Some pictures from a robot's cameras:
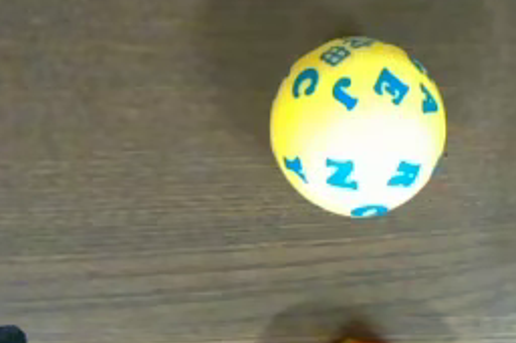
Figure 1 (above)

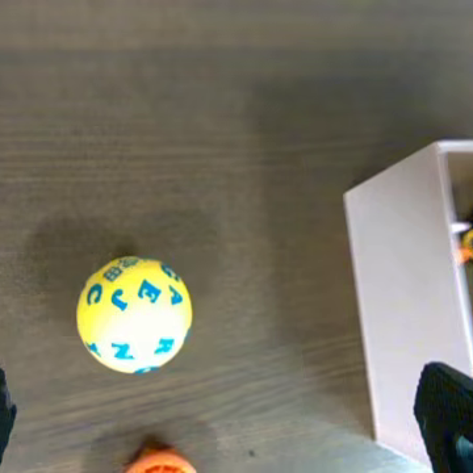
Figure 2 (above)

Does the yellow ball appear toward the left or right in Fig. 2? left
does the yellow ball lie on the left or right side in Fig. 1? right
